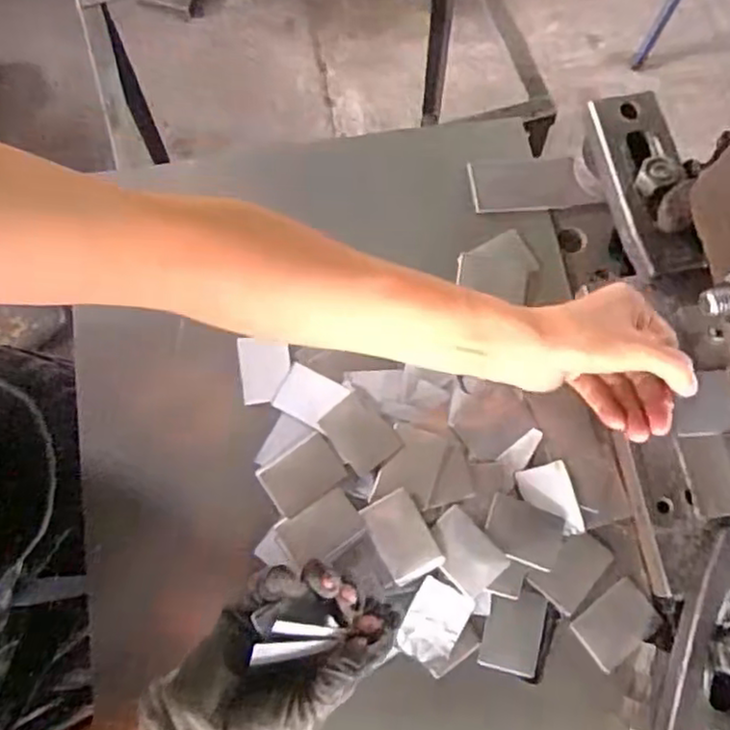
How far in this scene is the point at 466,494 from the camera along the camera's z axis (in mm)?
430

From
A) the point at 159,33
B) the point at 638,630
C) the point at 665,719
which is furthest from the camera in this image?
the point at 159,33

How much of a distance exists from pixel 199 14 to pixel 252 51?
133mm

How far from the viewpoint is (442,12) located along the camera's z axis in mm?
1034

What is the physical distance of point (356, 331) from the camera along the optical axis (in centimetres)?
35.3

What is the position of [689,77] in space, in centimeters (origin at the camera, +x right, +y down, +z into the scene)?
(72.0, -63.9, 151.4)

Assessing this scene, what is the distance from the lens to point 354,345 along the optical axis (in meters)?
0.36

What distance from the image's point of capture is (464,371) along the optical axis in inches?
14.43

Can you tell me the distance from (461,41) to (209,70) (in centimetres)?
55.3

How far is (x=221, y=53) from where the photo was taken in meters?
1.48

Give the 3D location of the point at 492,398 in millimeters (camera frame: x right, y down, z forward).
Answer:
(84, 22, 451)

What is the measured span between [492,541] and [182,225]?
0.26m

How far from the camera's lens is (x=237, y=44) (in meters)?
1.49

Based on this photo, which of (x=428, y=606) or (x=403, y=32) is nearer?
(x=428, y=606)

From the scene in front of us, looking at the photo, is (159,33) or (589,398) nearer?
(589,398)

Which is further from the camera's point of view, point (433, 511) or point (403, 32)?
point (403, 32)

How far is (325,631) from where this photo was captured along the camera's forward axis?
35.3cm

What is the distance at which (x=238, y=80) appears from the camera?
58.76 inches

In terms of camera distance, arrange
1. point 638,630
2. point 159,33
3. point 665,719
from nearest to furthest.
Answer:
point 665,719, point 638,630, point 159,33

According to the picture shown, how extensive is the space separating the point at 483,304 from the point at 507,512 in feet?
0.49

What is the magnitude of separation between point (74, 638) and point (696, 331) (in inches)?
17.35

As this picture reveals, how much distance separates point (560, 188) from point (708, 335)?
0.17m

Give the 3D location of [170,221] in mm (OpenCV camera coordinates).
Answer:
(-91, -67, 319)
